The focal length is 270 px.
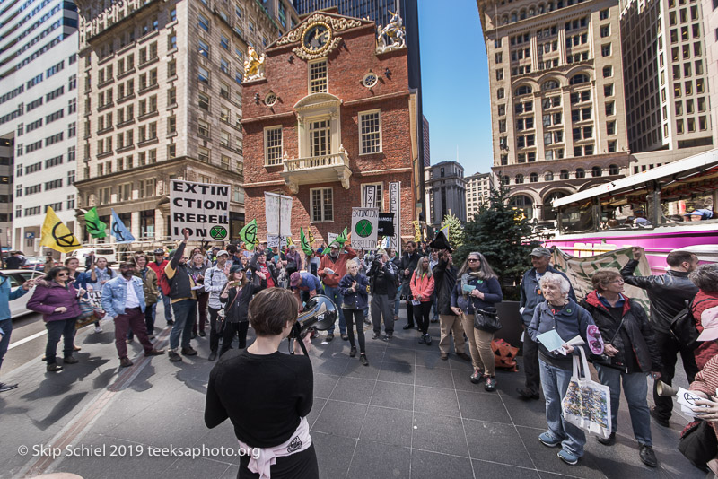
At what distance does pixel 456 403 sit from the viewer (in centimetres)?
362

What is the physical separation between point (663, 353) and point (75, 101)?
2119 inches

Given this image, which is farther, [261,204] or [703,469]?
[261,204]

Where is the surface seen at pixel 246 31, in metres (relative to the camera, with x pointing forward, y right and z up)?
(33.84, -13.95, 25.74)

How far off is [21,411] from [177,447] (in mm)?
2698

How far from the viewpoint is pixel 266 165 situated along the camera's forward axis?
2053 centimetres

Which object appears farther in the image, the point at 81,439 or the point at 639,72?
the point at 639,72

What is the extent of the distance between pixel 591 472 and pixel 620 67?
60.0 meters

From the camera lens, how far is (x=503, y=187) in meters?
6.02

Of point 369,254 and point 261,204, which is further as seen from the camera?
point 261,204

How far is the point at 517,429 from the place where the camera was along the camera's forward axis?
3.11m

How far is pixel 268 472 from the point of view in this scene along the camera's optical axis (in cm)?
148

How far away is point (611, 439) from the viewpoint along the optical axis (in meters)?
2.91

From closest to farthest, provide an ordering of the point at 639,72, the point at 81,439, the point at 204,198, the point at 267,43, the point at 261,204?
1. the point at 81,439
2. the point at 204,198
3. the point at 261,204
4. the point at 267,43
5. the point at 639,72

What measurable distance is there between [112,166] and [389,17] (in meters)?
67.9

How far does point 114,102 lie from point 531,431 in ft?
143

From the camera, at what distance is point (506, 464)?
8.59 ft

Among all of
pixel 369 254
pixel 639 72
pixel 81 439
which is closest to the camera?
pixel 81 439

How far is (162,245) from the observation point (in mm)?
22719

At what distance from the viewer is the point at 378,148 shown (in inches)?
741

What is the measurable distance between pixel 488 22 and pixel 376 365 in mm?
64994

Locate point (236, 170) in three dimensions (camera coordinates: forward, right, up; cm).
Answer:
(3186, -1429, 801)

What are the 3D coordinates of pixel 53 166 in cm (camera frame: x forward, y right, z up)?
(3619, -4048, 969)
